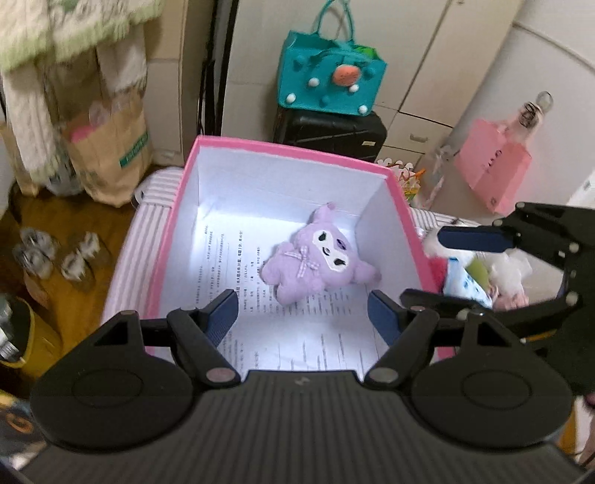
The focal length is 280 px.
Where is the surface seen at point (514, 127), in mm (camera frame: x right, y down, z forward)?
(807, -384, 757)

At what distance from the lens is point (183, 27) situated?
718 millimetres

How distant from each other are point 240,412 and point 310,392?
0.050 feet

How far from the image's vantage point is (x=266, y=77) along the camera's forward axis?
84.4cm

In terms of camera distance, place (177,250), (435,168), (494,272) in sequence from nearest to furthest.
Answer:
(177,250) → (494,272) → (435,168)

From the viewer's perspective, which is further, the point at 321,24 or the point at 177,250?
the point at 321,24

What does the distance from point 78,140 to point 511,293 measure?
43.64 inches

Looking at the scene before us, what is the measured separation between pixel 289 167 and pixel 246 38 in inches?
28.16

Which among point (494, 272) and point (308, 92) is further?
point (308, 92)

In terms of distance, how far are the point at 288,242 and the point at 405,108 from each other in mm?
1004

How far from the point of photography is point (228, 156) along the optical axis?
0.854 ft

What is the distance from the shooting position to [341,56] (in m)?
0.642

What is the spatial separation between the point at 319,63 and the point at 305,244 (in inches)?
23.29

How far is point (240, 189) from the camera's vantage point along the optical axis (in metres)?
0.295

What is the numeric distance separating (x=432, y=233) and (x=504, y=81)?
1034 millimetres

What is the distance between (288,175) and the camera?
0.928 feet

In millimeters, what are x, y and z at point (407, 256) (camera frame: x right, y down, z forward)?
(98, 24, 238)

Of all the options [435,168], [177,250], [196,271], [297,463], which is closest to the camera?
[297,463]

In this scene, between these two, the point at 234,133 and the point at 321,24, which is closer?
the point at 321,24

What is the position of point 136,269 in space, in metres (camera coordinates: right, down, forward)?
(-0.175, 0.042, 0.257)

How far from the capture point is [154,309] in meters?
0.151

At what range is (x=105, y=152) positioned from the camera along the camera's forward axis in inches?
27.45

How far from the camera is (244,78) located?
0.832m
